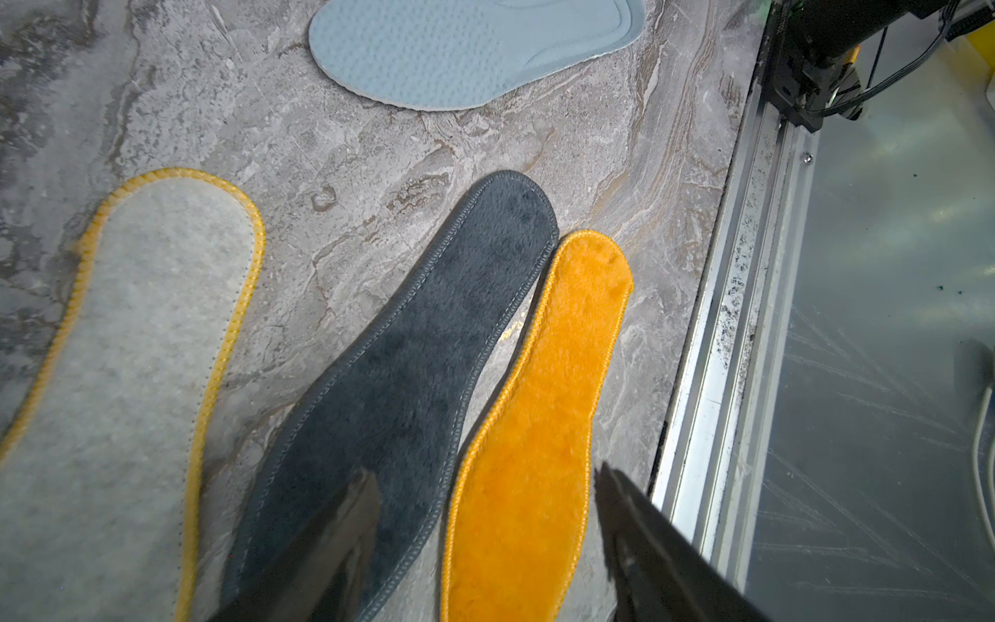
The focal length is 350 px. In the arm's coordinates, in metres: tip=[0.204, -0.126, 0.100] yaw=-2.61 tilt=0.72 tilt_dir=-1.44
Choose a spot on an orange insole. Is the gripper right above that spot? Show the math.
Orange insole: at (523, 482)
Where the gripper would land: (435, 431)
Gap right in the picture ≈ 0.048 m
Gap up in the picture ≈ -0.028 m
Picture right, in the arm's axes = (cos(yaw), sin(yaw)) = (cos(-2.61), sin(-2.61)) = (-0.862, -0.507)
Picture up, in the arm's axes = (-sin(yaw), cos(yaw)) = (0.507, -0.862)
Move = gap right · picture right + gap up · picture up = 0.048 · (-0.862, -0.507) + (-0.028) · (0.507, -0.862) = (-0.056, 0.000) m
Target = tip + move = (0.204, -0.126) + (-0.056, 0.000) = (0.148, -0.126) m
Length of the move = √((-0.056)² + 0.000²) = 0.056 m
Lined up (within 0.02 m)? 0.056 ≥ 0.02, so no
